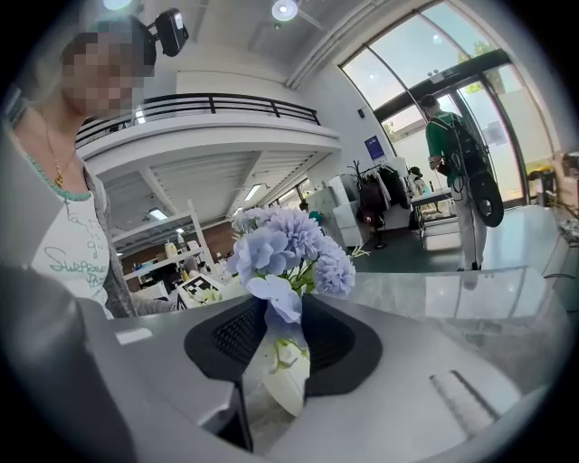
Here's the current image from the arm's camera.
Seen from the camera, of the surface at [320, 174] and the surface at [204, 158] the further one is the surface at [320, 174].
Seen from the camera, of the surface at [191, 140] and the surface at [412, 196] the further one is the surface at [412, 196].
Seen from the camera, of the surface at [384, 133] and the surface at [215, 258] the further one is the surface at [215, 258].
From the viewpoint of this photo, the surface at [404, 178] is 202 cm away.
The surface at [384, 133] lies at a distance from the surface at [191, 140] of about 338 cm.
